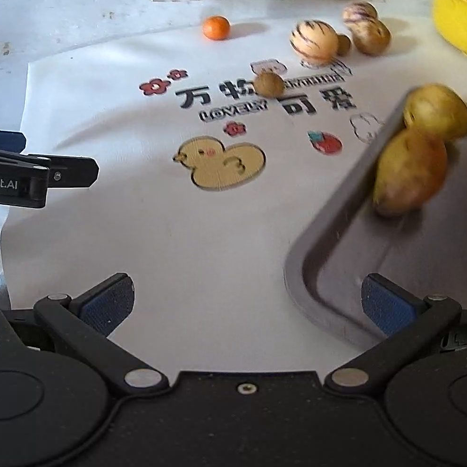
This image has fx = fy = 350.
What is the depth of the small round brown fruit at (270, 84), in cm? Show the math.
Actual size ≈ 3.0 cm
Edge pixels: (253, 84), (284, 84)
Apparent size = 284 - 253 = 31 px
Depth = focal length · actual size / apparent size = 350 · 3.0 / 31 = 33.9 cm
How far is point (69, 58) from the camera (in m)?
0.37
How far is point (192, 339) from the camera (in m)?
0.19
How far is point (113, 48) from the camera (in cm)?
38.6
